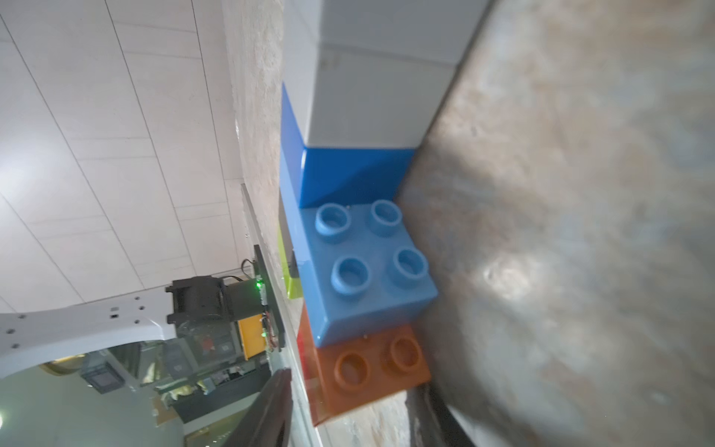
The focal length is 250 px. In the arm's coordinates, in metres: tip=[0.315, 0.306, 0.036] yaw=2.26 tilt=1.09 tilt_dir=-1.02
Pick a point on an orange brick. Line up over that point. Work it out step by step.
Orange brick: at (371, 367)
Spot straight below the gripper: (397, 356)
Gap right in the picture ≈ 0.017 m, ignoring height (the point only appears left of the landing spot because of the viewpoint)
Gap up in the picture ≈ 0.020 m, ignoring height (the point only appears below the landing spot because of the viewpoint)
Picture right, in the arm's axes = (cos(yaw), sin(yaw)) = (cos(2.26), sin(2.26)) = (-0.636, 0.772)
Picture up, in the arm's axes = (-sin(yaw), cos(yaw)) = (-0.772, -0.636)
Move = gap right · picture right + gap up · picture up = 0.017 · (-0.636, 0.772) + 0.020 · (-0.772, -0.636) = (-0.026, 0.000) m
Target = tip + move = (0.315, 0.306) + (-0.026, 0.000) = (0.289, 0.306) m
Length of the move = √((-0.026)² + 0.000²) = 0.026 m
Lined up already (within 0.02 m)? 0.026 ≥ 0.02, so no
